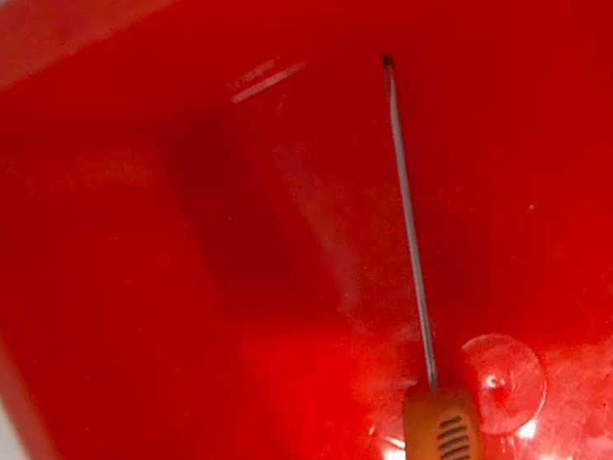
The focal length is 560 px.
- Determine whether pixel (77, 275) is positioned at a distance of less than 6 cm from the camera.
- no
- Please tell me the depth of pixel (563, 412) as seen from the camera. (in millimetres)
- 131 mm
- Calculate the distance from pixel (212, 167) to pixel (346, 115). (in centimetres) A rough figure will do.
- 4 cm
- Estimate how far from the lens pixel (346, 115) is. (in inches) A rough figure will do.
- 6 in
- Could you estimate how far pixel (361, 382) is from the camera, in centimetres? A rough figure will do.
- 15 cm
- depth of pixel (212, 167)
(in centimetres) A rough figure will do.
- 15 cm
